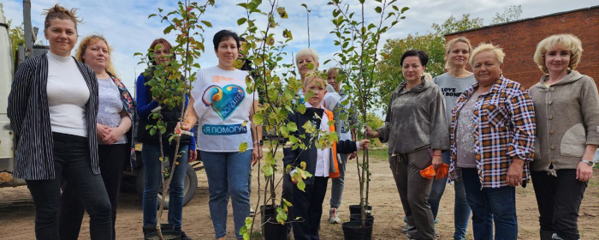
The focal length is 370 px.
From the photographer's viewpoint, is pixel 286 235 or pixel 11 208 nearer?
pixel 286 235

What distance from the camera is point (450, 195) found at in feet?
20.3

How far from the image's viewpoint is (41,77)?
2102mm

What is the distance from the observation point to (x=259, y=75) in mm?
1989

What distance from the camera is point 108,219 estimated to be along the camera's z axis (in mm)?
2301

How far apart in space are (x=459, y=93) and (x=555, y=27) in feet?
62.6

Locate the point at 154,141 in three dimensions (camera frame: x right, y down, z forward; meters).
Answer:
(-1.23, 0.18, 3.14)

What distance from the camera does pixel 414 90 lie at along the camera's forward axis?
2941mm

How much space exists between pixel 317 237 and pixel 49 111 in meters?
2.13

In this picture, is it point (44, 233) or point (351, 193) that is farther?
point (351, 193)

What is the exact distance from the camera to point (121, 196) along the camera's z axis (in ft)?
20.4

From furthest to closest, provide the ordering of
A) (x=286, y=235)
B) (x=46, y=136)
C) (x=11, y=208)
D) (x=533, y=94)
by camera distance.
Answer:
(x=11, y=208) → (x=286, y=235) → (x=533, y=94) → (x=46, y=136)

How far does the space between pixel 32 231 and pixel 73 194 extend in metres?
2.30

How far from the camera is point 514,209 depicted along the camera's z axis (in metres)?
2.39

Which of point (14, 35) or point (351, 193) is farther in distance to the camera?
point (14, 35)

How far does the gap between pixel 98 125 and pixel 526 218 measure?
15.7ft

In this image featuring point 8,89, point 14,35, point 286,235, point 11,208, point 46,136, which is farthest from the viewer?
point 14,35

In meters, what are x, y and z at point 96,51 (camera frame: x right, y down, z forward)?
(-1.54, -0.52, 2.81)

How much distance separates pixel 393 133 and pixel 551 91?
1.11 m

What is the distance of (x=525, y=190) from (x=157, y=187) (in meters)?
6.29

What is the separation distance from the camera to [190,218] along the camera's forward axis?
4.65m

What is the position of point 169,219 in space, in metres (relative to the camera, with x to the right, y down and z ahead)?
(-1.18, 0.90, 3.36)

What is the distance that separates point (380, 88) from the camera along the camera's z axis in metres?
3.82
